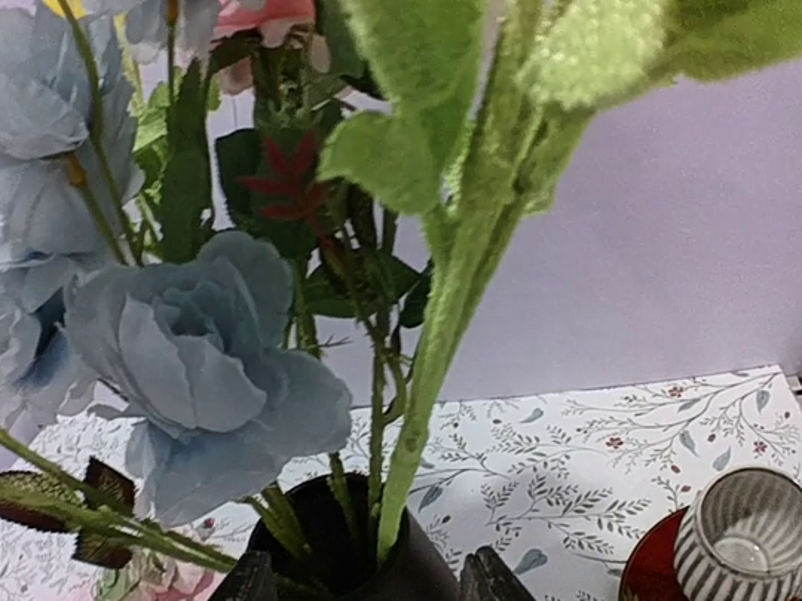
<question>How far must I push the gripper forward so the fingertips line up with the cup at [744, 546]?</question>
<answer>about 108 millimetres</answer>
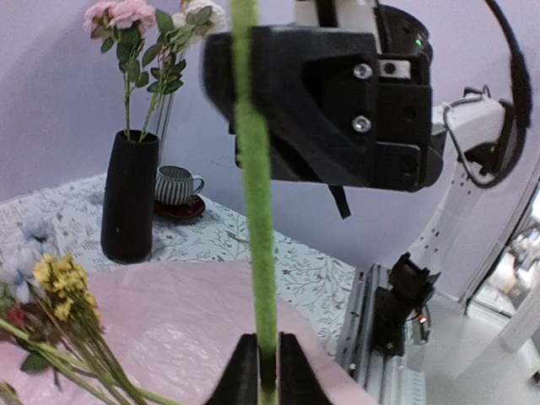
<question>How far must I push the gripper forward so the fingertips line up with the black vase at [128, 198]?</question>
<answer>about 302 millimetres</answer>
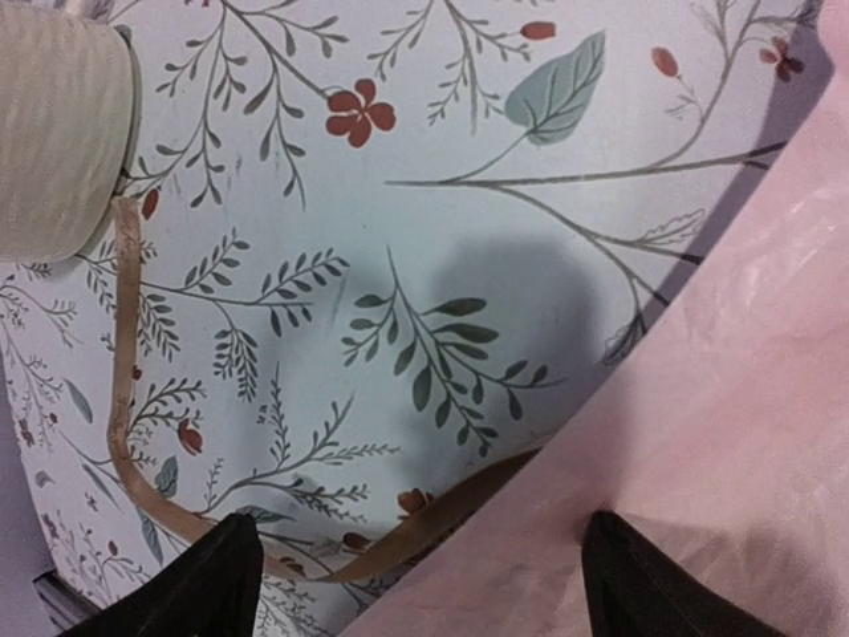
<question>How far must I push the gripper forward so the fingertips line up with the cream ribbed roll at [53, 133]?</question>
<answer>about 51 millimetres</answer>
